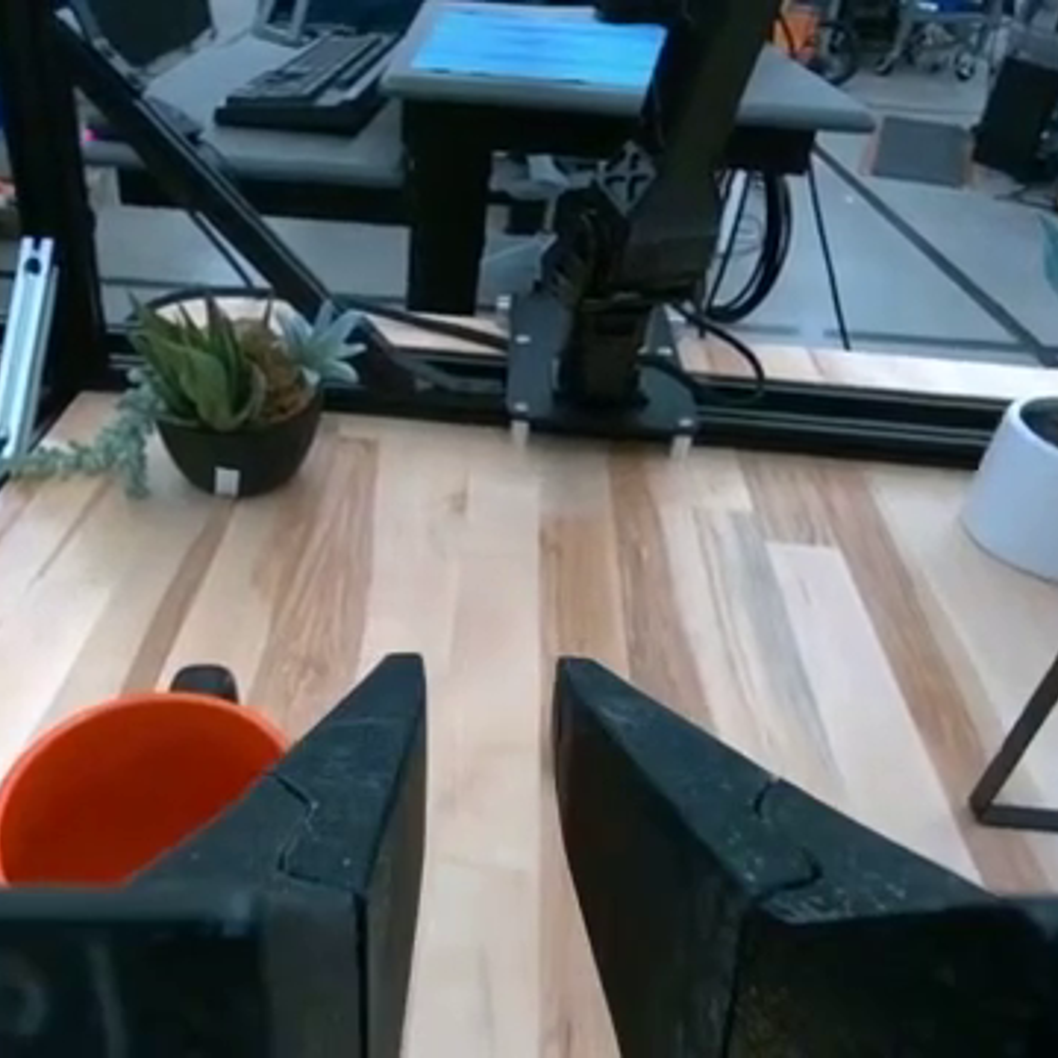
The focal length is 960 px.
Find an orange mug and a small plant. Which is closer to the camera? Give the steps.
Orange mug: pixel (133, 774), depth: about 29.2 cm
Small plant: pixel (230, 377), depth: about 50.9 cm
Compare the depths: 29.2 < 50.9
Answer: orange mug
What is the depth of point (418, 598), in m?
0.504
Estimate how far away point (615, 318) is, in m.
0.601
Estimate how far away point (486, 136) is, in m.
0.913
